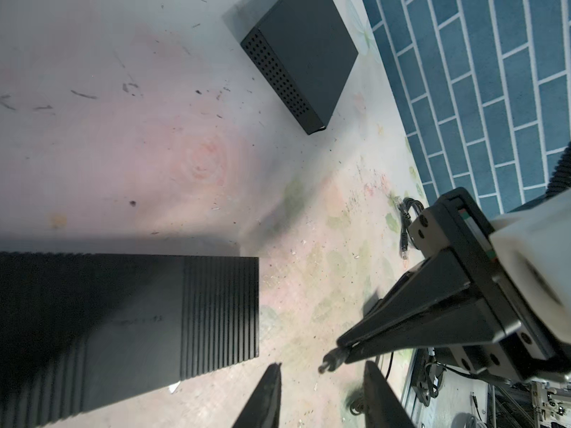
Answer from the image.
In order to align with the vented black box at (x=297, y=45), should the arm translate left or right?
Left!
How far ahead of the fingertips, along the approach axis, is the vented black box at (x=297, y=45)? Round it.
Approx. 23 centimeters.
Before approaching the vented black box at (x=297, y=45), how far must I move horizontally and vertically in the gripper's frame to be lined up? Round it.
2 centimeters left, 14 centimeters up.
